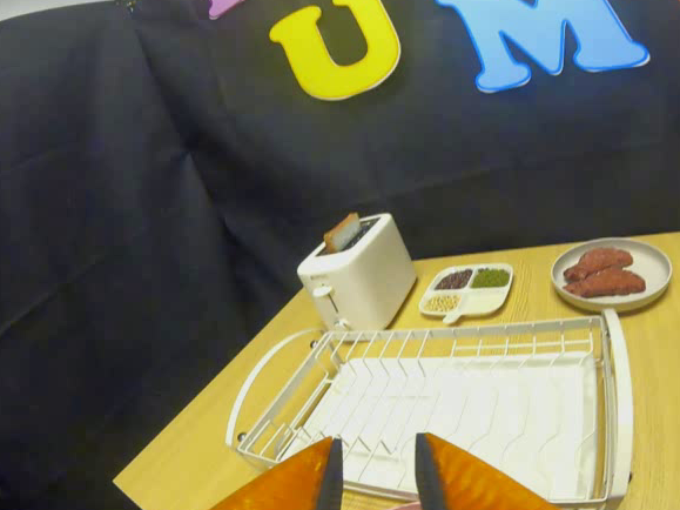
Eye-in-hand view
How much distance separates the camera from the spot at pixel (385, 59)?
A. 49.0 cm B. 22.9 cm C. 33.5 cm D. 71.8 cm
D
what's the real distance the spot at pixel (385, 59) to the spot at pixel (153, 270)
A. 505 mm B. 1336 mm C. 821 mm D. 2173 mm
C
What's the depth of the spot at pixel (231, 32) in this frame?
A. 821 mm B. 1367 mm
A
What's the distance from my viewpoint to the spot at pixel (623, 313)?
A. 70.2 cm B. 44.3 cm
B
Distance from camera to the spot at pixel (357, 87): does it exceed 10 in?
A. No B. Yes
B
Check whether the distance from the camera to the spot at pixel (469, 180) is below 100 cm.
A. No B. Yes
B
